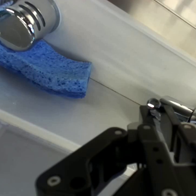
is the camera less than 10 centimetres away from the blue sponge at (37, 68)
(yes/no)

no

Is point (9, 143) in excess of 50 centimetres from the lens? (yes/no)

no

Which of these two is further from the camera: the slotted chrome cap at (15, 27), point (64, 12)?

point (64, 12)

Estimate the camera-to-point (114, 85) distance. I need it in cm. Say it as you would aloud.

twenty-seven centimetres

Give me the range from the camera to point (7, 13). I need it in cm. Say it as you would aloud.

eighteen centimetres

